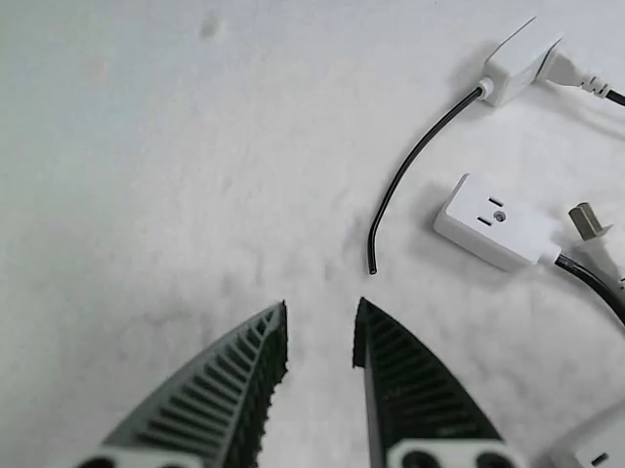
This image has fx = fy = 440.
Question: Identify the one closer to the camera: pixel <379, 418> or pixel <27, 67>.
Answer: pixel <379, 418>

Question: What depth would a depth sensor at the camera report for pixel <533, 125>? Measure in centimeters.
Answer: 25.6 centimetres

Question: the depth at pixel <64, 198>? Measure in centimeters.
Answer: 25.8 centimetres

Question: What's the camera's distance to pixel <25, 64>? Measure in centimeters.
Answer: 31.1 centimetres

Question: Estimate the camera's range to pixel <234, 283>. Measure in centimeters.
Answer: 22.7 centimetres

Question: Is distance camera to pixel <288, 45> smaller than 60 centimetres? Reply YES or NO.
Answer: YES

